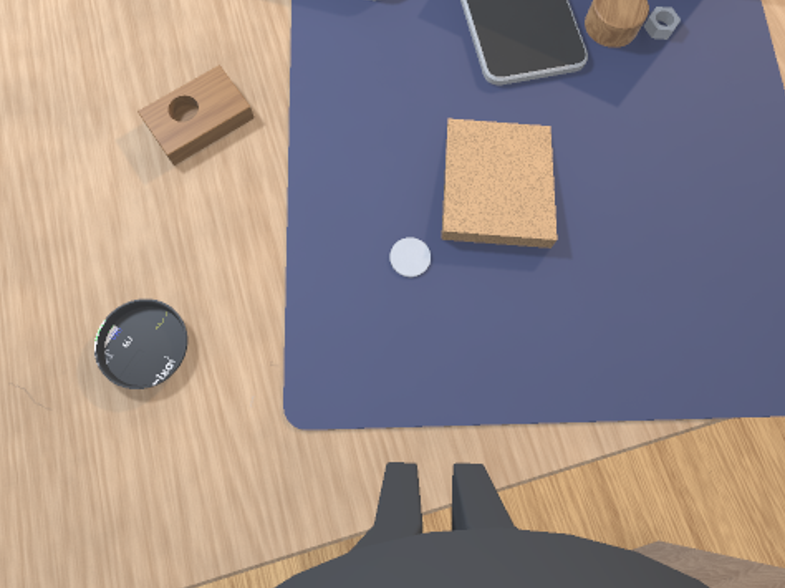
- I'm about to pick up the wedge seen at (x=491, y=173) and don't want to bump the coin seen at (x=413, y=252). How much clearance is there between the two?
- roughly 1.0 cm
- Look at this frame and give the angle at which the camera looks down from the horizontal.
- roughly 74 degrees
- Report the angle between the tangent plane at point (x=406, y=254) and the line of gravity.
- roughly 90 degrees
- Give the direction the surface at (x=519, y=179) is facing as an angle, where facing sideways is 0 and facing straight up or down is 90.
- roughly 80 degrees
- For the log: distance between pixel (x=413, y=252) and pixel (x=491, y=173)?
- roughly 7.3 cm
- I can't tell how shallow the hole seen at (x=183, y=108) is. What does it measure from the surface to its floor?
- roughly 1.1 cm
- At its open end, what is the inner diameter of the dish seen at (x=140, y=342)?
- roughly 5.1 cm
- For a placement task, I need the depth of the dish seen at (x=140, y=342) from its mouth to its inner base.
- roughly 0.8 cm
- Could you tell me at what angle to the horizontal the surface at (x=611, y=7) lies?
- roughly 0 degrees
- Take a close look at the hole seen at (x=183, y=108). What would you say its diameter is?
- roughly 2.0 cm
